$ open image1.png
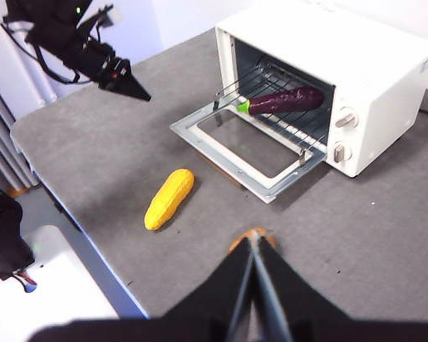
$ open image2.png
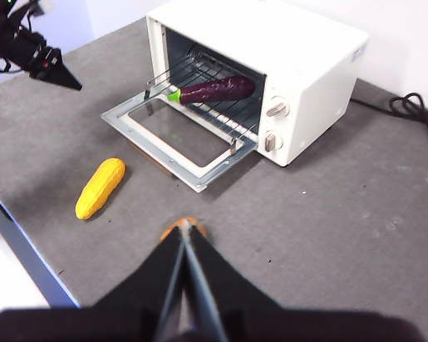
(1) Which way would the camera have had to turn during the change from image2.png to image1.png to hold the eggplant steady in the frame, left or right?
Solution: right
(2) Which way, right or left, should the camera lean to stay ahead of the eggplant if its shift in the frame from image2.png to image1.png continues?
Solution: right
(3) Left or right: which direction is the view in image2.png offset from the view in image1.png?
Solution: right
